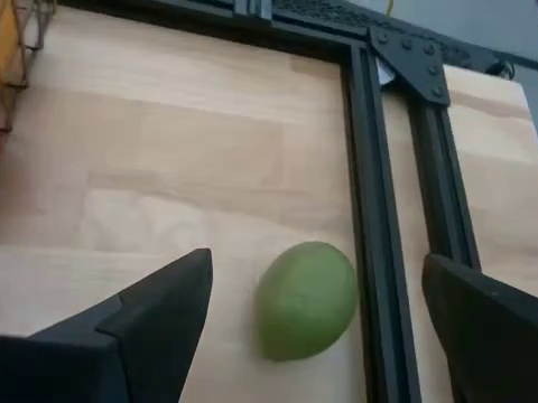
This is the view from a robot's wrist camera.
With the gripper opened to 10 centimeters, will the green lime fit between the fingers?
[a] Yes [b] No
a
Say the depth of the green lime.
[a] 8 centimeters [b] 16 centimeters
b
Report the point-to-point distance between the black frame rail at (377, 224) and the green lime at (306, 299).
[a] 29 centimeters [b] 15 centimeters [c] 8 centimeters
c
